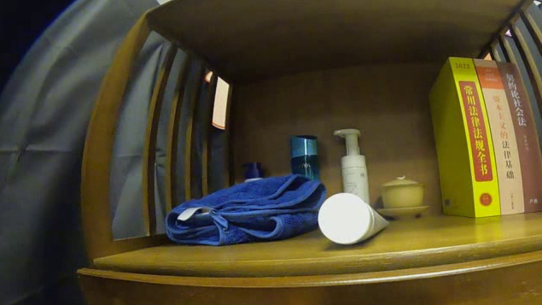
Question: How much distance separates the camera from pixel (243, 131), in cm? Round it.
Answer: Around 69 cm.

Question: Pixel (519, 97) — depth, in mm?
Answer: Close to 315 mm.

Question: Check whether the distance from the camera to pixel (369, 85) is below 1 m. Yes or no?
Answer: Yes

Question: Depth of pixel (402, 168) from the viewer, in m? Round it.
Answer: Depth: 0.53 m.

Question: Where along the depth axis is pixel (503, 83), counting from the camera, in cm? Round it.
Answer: Maybe 33 cm.

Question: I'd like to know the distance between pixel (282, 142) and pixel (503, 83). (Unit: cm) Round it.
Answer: Around 47 cm, point to point.

